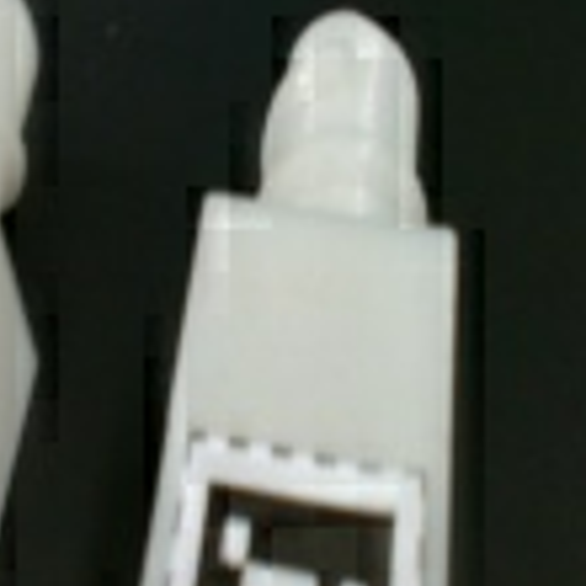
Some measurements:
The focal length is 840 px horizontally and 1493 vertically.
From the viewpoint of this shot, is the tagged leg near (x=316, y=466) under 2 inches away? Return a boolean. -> False
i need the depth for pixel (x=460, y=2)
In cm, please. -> 15.6
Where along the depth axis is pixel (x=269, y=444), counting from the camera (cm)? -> 9.0
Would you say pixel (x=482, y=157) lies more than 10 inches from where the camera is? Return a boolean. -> False
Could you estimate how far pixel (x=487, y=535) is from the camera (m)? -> 0.118
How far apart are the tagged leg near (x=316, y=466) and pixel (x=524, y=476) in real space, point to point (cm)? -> 4.5
